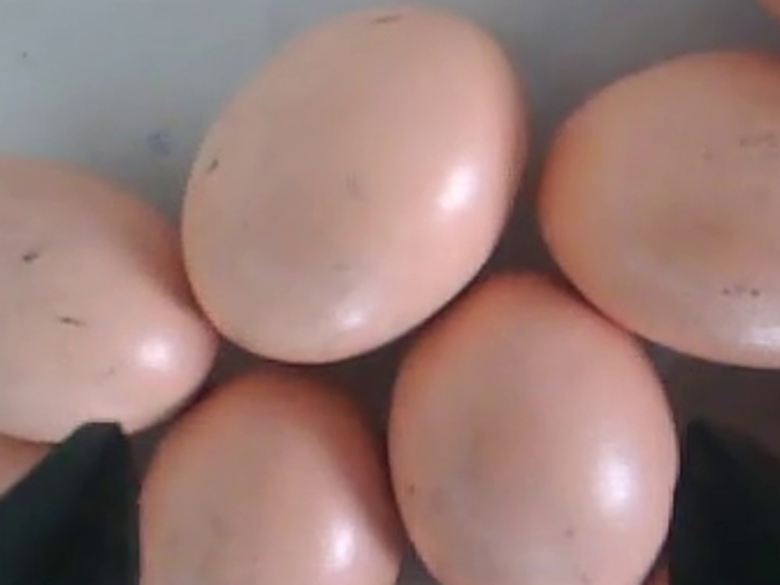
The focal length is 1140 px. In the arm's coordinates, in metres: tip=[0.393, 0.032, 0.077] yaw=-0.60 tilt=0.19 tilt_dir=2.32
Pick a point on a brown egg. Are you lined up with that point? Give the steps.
Brown egg: pixel (764, 210)
Going straight down, the gripper lands at: (454, 335)
Offset right in the picture ≈ 0.038 m
Offset up in the picture ≈ 0.025 m
Picture right, in the arm's axes = (cos(yaw), sin(yaw)) = (cos(-0.60), sin(-0.60)) = (0.825, -0.565)
Picture up, in the arm's axes = (-sin(yaw), cos(yaw)) = (0.565, 0.825)
Move = offset right · picture right + offset up · picture up = 0.038 · (0.825, -0.565) + 0.025 · (0.565, 0.825) = (0.045, -0.001) m
Target = tip + move = (0.393, 0.032) + (0.045, -0.001) = (0.438, 0.031) m
Distance to move = √(0.045² + (-0.001)²) = 0.045 m
Lined up (within 0.02 m)? 0.045 ≥ 0.02, so no
